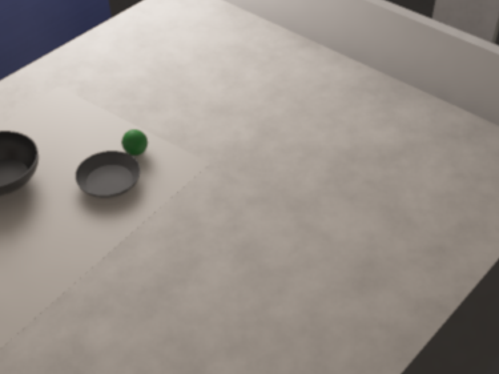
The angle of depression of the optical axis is 44 degrees.
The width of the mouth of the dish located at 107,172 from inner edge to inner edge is 3.9 inches.
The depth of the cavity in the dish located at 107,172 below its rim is 0.7 inches.
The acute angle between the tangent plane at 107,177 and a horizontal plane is 0 degrees.
